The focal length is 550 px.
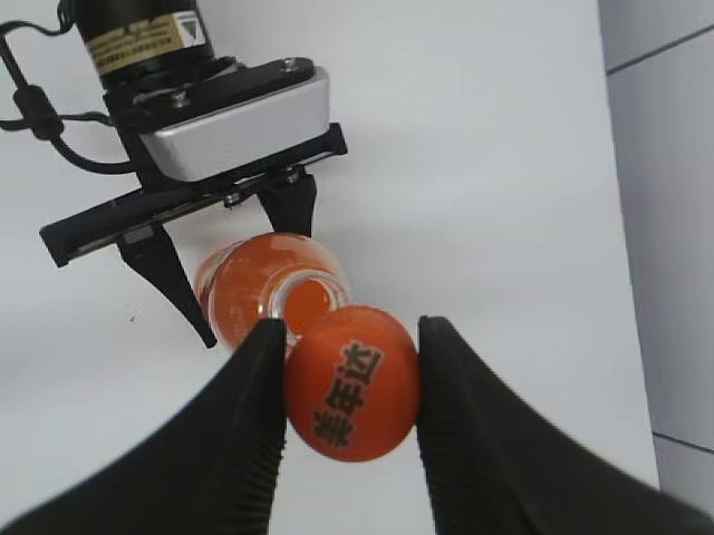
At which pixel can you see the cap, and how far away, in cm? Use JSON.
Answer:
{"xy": [351, 382], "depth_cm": 10.9}

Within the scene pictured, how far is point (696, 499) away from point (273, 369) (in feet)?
2.014

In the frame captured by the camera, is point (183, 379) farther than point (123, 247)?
Yes

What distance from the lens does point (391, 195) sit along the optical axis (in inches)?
17.35

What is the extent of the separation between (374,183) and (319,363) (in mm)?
335

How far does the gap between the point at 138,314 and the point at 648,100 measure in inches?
20.09

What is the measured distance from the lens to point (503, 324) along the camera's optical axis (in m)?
0.466

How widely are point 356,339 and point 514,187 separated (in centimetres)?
39.6

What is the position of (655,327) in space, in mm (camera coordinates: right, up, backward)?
(313, -85, -584)

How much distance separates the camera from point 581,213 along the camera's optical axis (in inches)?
19.52

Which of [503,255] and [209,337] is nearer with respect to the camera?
[209,337]

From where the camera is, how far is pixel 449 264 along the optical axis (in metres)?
0.454

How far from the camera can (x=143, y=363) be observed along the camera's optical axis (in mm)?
380

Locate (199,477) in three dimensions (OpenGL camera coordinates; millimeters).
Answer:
(-19, -28, -66)

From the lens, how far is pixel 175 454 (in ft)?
0.234

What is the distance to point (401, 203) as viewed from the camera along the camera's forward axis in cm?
44.3

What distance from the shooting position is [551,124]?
49.0 centimetres

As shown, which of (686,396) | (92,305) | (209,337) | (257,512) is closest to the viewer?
(257,512)
